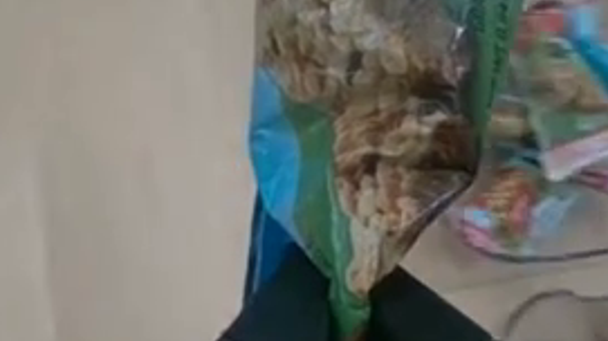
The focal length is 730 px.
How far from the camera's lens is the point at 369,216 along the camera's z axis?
89 millimetres

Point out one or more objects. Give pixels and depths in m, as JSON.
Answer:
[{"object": "green bar", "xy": [391, 32], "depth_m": 0.089}]

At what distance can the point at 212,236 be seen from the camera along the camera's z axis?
347 mm

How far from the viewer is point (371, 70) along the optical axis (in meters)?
0.089

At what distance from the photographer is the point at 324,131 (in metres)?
0.091

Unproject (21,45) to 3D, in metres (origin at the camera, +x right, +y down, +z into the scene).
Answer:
(-0.141, -0.062, 0.355)

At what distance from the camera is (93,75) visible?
14.16 inches

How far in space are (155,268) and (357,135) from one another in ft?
0.852

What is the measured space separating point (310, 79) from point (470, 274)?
302 mm

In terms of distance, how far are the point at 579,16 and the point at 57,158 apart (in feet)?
0.982

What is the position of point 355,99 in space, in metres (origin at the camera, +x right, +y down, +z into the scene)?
(0.006, -0.009, 0.090)

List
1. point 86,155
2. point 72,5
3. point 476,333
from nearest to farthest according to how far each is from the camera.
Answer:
point 476,333, point 86,155, point 72,5

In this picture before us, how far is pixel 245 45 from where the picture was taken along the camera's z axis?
39.0cm

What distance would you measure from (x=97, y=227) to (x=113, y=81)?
3.02 inches

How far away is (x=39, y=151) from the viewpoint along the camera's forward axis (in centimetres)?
33.8

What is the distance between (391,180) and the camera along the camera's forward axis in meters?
0.089

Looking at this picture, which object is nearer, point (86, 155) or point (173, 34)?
point (86, 155)

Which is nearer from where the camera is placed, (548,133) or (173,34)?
(548,133)
